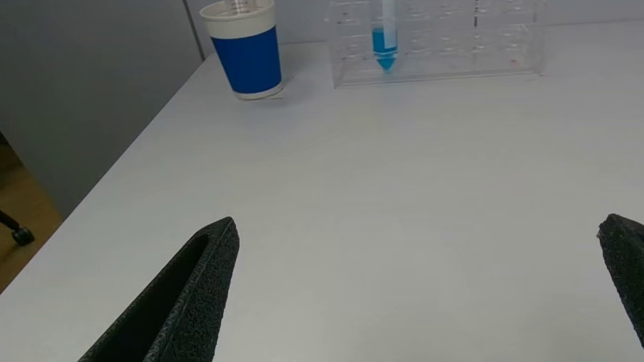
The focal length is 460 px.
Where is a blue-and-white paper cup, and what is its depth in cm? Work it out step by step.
Location: (242, 31)
Endpoints: (217, 53), (277, 45)
Span in the image = sqrt((277 - 217)^2 + (53 - 45)^2) = 61 px
Physical span ≈ 6.4 cm
Depth = focal length * physical span / span in the image = 460 * 6.4 / 61 = 48.3 cm
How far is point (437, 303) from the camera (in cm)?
27.6
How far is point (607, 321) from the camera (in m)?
0.255
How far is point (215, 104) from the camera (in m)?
0.521
